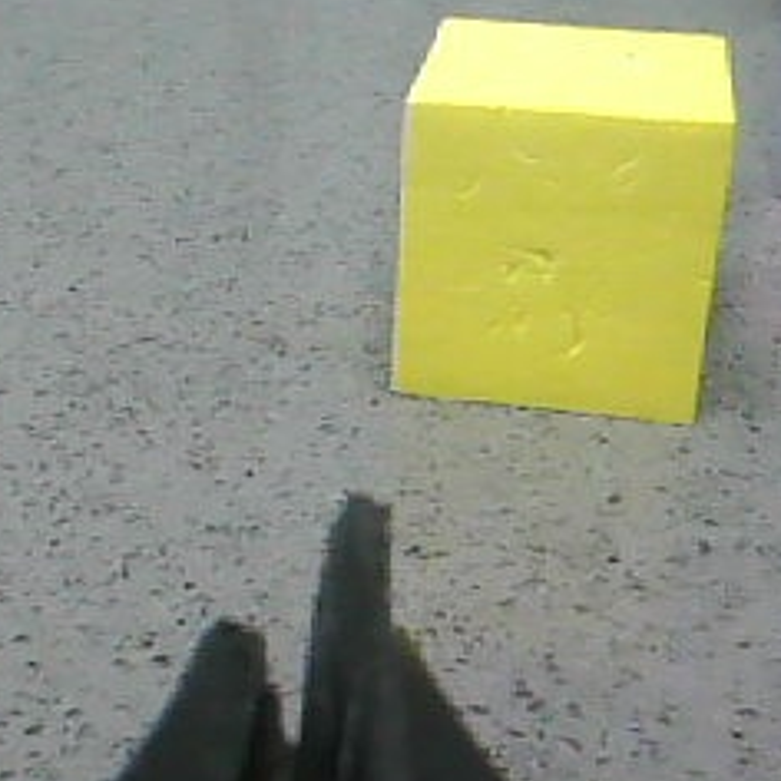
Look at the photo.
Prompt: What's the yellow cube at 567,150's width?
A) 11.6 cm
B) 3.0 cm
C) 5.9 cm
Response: C

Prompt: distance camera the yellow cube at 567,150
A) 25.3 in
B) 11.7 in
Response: B

